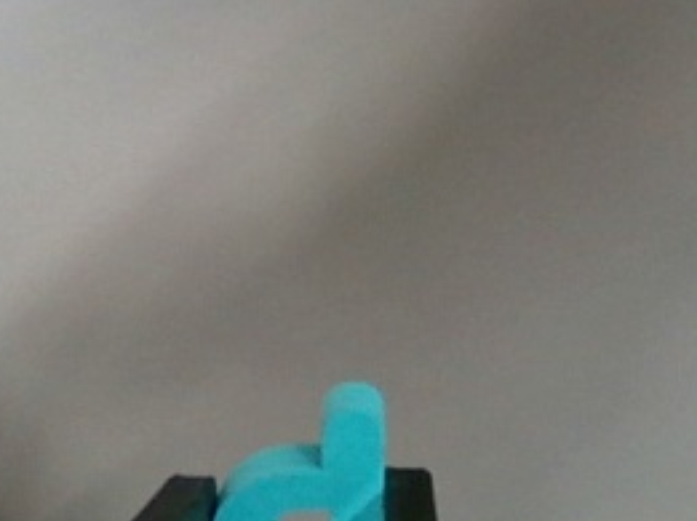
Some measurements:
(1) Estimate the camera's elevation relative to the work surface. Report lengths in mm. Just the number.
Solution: 221
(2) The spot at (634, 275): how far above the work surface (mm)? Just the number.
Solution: 0
